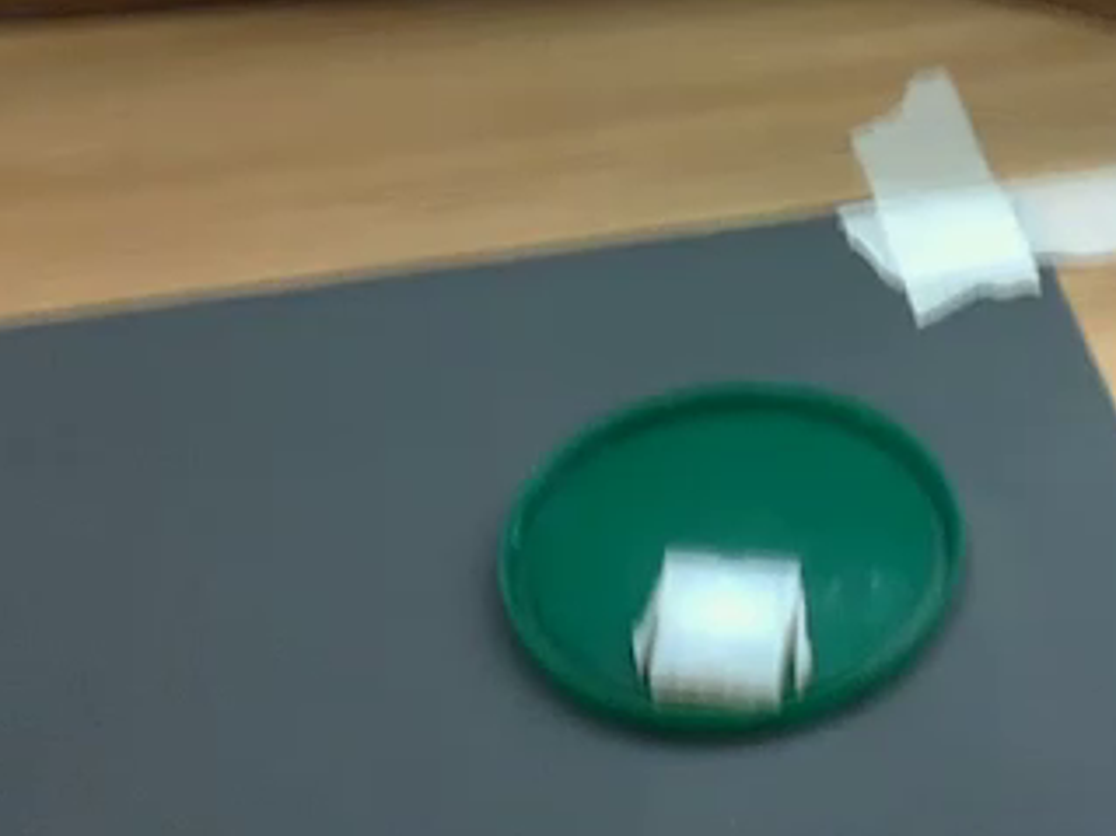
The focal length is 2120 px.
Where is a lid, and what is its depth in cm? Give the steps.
Location: (767, 470)
Opposite edges: (498, 575), (962, 547)
Span in pixels = sqrt((962 - 498)^2 + (575 - 547)^2) = 465 px
True span ≈ 8.8 cm
Distance = focal length * true span / span in pixels = 2120 * 8.8 / 465 = 40.1 cm
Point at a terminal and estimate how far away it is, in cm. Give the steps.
Location: (722, 624)
Opposite edges: (634, 633), (806, 633)
Span in pixels = 806 - 634 = 172 px
True span ≈ 3.1 cm
Distance = focal length * true span / span in pixels = 2120 * 3.1 / 172 = 38.2 cm
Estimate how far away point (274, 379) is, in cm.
45.6
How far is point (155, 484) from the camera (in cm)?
42.9
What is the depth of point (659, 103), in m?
0.55
